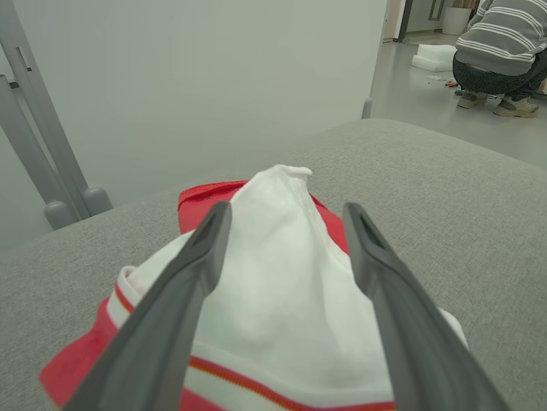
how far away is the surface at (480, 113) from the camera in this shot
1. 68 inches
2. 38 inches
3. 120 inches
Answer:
1.
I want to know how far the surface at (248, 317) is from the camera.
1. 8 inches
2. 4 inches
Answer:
2.
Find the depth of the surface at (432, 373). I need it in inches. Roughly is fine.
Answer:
2 inches
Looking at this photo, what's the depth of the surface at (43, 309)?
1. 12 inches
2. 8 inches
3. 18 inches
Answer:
2.
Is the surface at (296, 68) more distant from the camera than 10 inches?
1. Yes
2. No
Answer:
1.
